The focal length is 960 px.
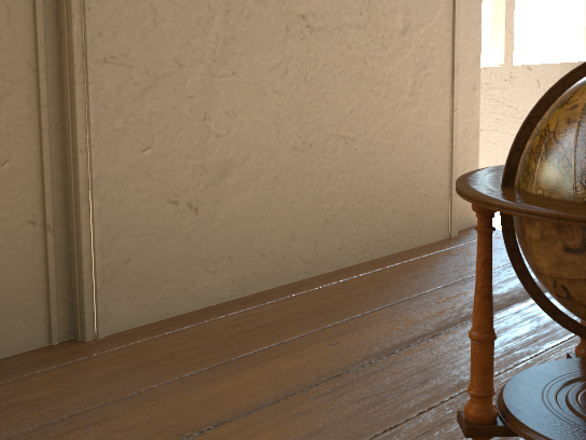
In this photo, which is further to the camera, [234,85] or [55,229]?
[234,85]

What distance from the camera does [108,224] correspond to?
4673 mm

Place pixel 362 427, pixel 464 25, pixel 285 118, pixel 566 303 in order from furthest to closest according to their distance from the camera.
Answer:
pixel 464 25 → pixel 285 118 → pixel 362 427 → pixel 566 303

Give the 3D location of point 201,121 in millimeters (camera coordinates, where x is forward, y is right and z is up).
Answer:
(5021, -478, 520)

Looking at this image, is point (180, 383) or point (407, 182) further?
point (407, 182)

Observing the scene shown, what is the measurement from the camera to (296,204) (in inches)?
222

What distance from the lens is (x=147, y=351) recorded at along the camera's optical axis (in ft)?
14.8

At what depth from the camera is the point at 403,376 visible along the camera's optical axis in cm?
415

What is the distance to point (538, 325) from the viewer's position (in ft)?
15.9

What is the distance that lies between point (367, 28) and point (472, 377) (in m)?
3.25

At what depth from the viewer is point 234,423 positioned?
12.1ft

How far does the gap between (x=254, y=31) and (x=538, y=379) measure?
2.63 metres

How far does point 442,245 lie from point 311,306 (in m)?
1.73

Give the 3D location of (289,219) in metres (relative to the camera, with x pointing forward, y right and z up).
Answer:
(5.61, -0.02, 0.00)

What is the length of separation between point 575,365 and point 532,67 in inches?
249

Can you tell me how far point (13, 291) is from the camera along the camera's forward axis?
4448 mm

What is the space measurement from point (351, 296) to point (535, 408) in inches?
89.8

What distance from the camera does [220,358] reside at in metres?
4.40

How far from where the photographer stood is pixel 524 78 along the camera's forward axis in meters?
9.29

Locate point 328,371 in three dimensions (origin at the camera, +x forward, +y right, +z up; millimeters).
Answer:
(4223, 155, -662)

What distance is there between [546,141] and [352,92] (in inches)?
120

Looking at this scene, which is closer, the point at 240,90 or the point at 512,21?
the point at 240,90

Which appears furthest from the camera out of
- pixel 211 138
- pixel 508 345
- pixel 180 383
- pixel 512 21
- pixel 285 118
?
pixel 512 21
